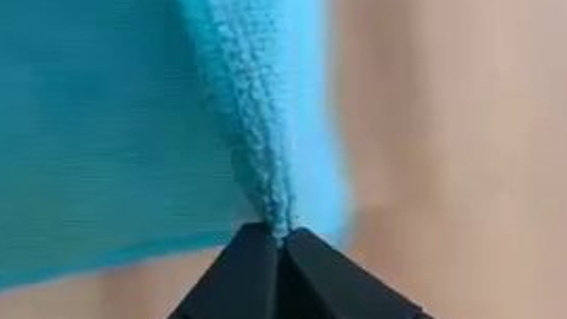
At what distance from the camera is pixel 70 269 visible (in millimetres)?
203

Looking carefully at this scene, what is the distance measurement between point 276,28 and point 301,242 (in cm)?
4.8

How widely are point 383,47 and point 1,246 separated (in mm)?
135

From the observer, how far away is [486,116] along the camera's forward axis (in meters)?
0.241

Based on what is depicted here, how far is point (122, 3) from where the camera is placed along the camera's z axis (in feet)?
0.654

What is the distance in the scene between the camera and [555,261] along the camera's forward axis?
10.04 inches

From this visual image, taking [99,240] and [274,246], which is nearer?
[274,246]

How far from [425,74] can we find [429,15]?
0.020m

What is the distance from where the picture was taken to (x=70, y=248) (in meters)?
0.202

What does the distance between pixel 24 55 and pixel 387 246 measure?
0.132m

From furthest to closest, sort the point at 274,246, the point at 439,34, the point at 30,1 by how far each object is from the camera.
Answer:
the point at 439,34
the point at 30,1
the point at 274,246

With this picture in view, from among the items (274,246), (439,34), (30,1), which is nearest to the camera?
(274,246)

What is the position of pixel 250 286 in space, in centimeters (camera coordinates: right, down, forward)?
(-0.4, 1.5, 8.1)

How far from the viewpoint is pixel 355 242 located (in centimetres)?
23.1

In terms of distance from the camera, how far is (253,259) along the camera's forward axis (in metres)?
0.090

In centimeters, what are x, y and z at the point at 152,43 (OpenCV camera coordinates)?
(-4.0, -3.5, 20.3)

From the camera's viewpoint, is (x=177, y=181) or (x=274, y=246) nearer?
(x=274, y=246)

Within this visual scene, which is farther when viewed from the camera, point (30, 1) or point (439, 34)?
point (439, 34)

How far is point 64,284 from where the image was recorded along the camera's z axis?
0.666ft

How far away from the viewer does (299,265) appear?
0.090 metres

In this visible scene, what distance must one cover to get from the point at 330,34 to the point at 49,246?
4.33 inches

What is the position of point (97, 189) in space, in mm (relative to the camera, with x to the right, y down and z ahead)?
(-56, 9, 203)

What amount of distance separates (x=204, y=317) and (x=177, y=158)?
0.140m
